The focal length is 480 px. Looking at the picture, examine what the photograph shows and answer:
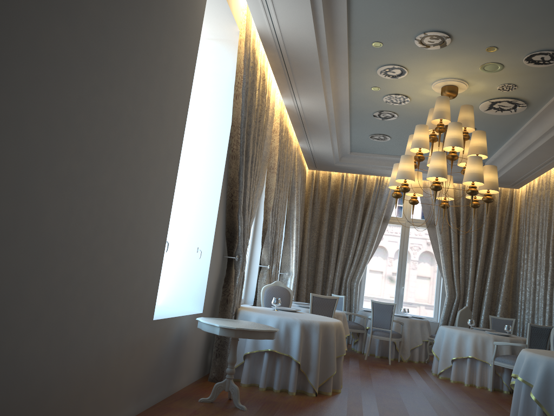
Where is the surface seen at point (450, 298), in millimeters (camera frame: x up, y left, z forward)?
(-2041, -3941, 10871)

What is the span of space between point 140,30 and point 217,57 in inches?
105

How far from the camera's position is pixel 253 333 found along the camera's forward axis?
4.48 metres

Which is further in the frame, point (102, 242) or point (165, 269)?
point (165, 269)

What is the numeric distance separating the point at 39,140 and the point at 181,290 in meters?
3.31

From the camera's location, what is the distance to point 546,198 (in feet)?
31.9

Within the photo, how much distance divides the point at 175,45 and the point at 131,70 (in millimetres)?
793

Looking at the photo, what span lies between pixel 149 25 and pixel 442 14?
3375 mm

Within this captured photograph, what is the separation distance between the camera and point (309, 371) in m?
5.50

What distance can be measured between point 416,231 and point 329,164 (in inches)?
321

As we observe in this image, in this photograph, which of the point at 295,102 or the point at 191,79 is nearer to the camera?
the point at 191,79

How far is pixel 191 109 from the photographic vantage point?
5.84m

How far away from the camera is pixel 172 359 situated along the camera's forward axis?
4628 millimetres

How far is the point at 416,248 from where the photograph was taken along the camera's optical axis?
1799 centimetres

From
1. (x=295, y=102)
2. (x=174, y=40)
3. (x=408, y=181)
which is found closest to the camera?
(x=174, y=40)

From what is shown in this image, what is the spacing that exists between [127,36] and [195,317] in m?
3.05

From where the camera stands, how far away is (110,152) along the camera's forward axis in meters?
3.10

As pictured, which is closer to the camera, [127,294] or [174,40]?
[127,294]

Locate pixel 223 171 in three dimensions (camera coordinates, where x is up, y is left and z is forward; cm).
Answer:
(43, 63, 564)

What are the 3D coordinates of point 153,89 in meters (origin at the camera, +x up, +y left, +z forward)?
(0.89, 0.93, 3.62)

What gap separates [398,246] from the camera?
18.1 m

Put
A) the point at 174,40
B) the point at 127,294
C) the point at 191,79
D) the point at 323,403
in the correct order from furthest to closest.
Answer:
1. the point at 323,403
2. the point at 191,79
3. the point at 174,40
4. the point at 127,294

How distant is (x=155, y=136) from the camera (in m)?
3.72
